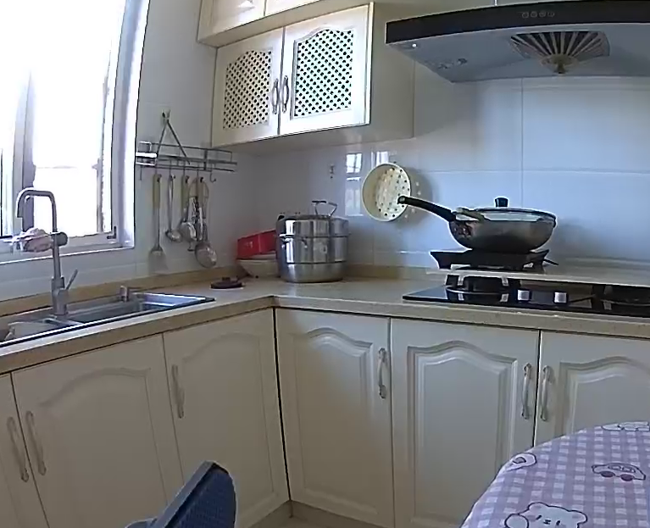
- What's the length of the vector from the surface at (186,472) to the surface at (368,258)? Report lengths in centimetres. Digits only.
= 109.9
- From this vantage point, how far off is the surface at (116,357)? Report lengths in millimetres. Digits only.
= 1145
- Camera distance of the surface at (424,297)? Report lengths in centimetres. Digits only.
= 143.6
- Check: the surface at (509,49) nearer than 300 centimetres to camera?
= Yes.
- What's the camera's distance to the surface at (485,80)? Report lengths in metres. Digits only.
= 1.757
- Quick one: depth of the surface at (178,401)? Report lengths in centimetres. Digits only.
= 129.7
